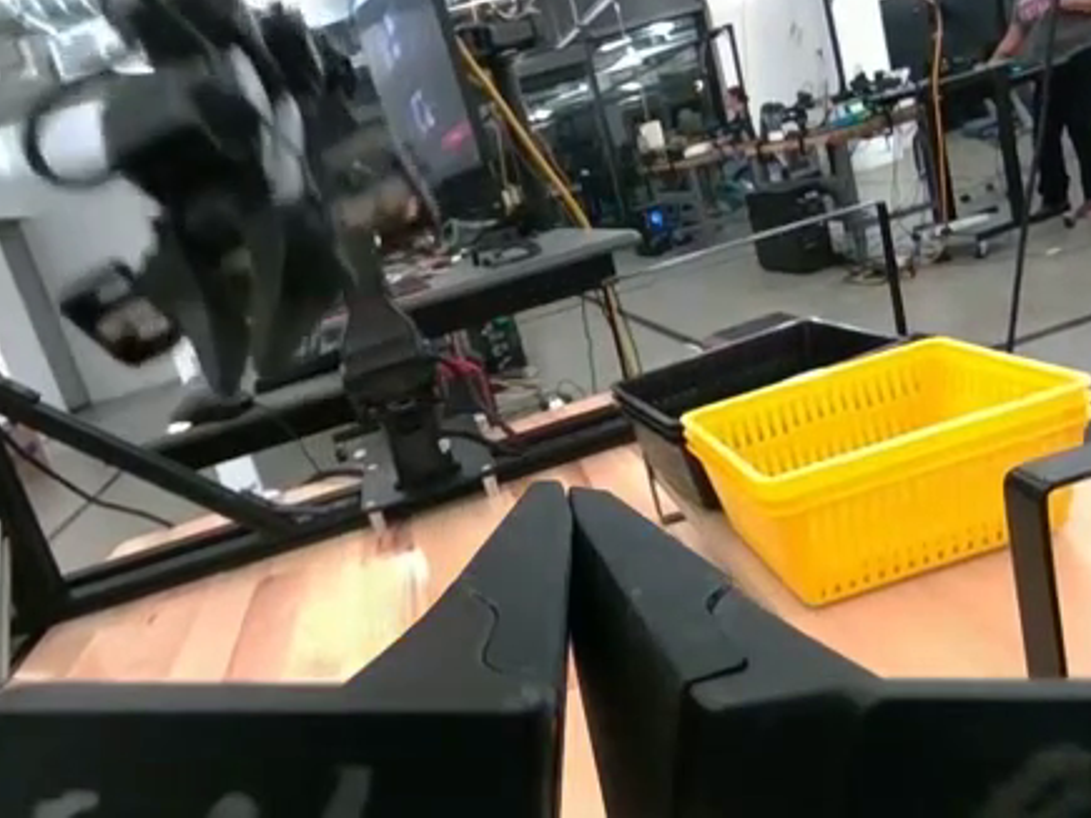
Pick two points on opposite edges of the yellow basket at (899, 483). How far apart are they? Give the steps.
True size ~ 11.9 cm
Edge pixels: (870, 356), (938, 566)
Apparent size = sqrt((938 - 870)**2 + (566 - 356)**2) = 221 px
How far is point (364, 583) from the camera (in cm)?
62.6
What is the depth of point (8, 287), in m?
4.28
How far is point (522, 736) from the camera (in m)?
0.04
